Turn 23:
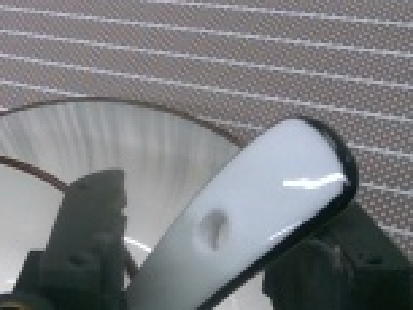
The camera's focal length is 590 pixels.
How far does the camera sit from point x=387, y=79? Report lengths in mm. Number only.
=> 206
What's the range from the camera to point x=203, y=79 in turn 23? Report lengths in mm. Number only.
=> 222
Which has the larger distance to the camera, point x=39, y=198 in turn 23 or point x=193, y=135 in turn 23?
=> point x=193, y=135 in turn 23
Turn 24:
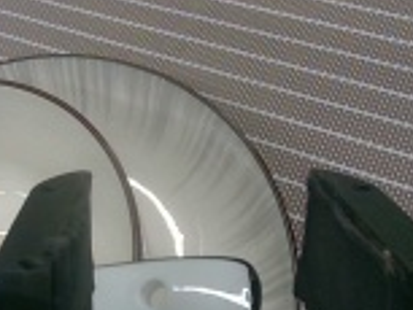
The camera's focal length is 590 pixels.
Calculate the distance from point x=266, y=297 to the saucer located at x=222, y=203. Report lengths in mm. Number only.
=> 37
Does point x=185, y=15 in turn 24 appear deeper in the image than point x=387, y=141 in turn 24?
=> yes
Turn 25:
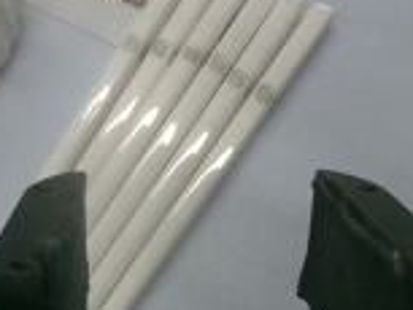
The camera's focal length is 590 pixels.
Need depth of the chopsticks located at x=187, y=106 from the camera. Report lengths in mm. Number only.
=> 168
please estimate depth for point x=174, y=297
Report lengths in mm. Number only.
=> 152
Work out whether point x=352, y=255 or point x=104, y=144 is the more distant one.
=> point x=104, y=144
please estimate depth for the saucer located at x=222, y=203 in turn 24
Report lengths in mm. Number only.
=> 203
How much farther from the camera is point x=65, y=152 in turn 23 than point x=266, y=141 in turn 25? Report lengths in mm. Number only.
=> 26
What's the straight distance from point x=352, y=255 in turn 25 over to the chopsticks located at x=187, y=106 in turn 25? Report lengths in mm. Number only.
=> 91
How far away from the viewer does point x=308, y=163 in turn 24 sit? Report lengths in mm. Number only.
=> 227
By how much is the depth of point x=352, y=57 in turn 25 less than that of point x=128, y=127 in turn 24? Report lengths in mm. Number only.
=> 47
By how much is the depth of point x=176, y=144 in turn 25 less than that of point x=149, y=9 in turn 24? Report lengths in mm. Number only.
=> 109
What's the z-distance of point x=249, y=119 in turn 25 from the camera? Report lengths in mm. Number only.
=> 168
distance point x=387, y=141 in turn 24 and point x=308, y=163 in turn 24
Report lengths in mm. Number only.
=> 30
